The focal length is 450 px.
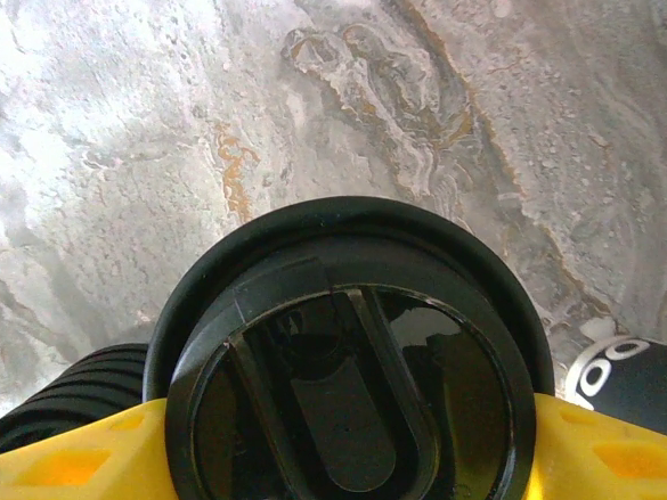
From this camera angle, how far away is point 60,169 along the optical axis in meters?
0.224

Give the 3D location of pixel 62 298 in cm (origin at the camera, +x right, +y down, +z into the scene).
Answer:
(-13.9, 2.5, 22.9)

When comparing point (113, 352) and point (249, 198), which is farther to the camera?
point (249, 198)

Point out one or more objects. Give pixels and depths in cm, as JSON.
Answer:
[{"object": "takeout coffee", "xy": [343, 369], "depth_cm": 8.0}]

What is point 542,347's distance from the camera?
90 millimetres

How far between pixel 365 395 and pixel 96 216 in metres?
0.197

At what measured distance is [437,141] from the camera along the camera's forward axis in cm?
22.7

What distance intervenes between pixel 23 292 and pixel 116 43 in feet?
0.437

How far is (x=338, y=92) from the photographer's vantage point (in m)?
0.224

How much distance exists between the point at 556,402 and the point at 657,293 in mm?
202

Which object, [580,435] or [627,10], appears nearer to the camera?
[580,435]

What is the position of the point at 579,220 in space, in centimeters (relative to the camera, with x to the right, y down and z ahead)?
(13.1, -1.6, 23.2)

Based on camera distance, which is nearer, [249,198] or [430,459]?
[430,459]

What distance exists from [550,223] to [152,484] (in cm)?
22.0

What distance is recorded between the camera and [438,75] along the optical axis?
0.224m

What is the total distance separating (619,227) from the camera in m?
0.233

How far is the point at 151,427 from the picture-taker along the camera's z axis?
7.9 centimetres

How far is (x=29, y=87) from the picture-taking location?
0.220 meters
